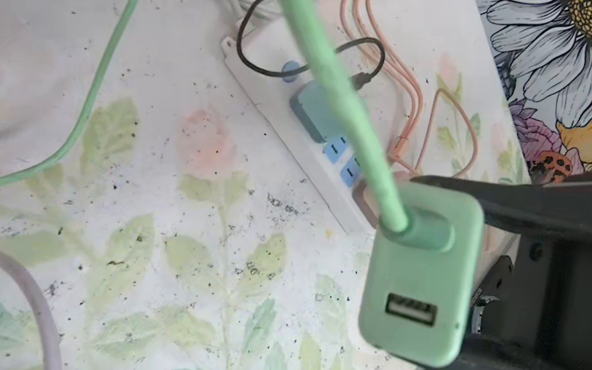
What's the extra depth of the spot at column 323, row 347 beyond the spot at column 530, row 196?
24.7 centimetres

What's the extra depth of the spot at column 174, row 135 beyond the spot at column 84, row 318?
4.1 centimetres

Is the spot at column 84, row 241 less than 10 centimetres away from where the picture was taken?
No

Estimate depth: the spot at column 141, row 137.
30.1 centimetres

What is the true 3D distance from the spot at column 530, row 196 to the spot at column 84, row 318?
25.1 centimetres

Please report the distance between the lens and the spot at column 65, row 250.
27.1 centimetres

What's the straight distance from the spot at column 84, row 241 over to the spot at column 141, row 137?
6.8 centimetres

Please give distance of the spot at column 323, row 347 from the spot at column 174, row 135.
19.9 centimetres

